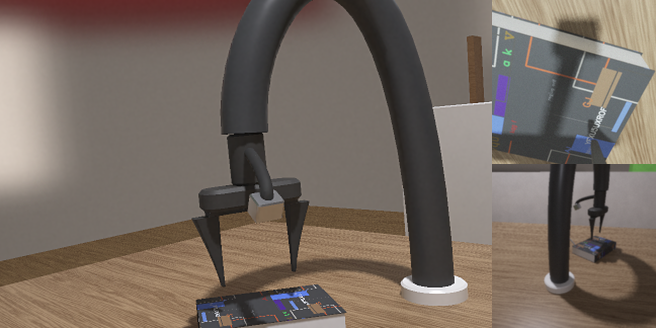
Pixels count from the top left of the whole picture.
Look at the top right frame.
### I'd like the distance from the camera to the book near (522,84). [m] Reply in plain English.
The book near (522,84) has a depth from the camera of 0.15 m.

### I'd like the distance from the camera to pixel (596,7). [m] Reply in plain English.
Pixel (596,7) has a depth from the camera of 0.16 m.

### I'd like the distance from the camera to pixel (503,98). [m] Reply in plain English.
Pixel (503,98) has a depth from the camera of 0.16 m.

